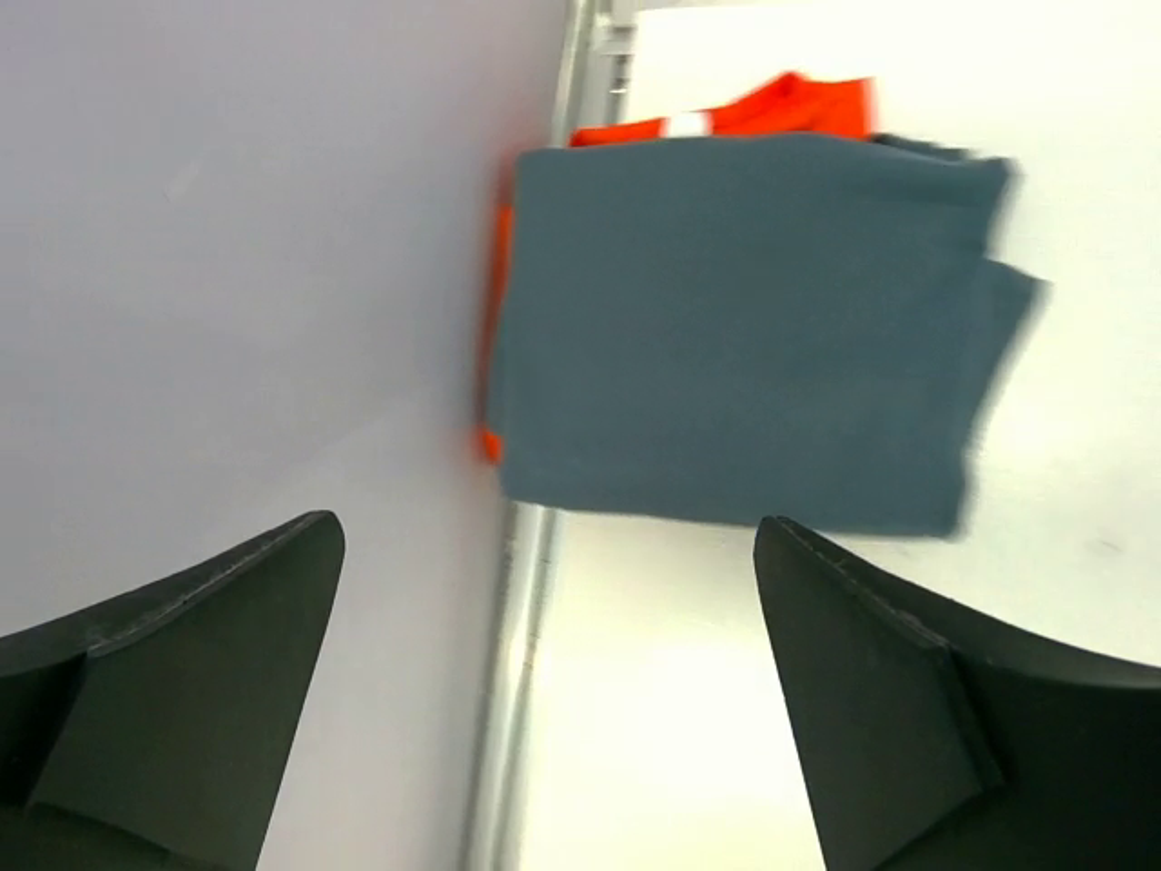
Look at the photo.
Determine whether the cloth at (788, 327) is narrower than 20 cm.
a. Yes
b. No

b

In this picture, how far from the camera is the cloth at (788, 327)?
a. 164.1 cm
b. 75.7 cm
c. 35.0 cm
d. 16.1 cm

c

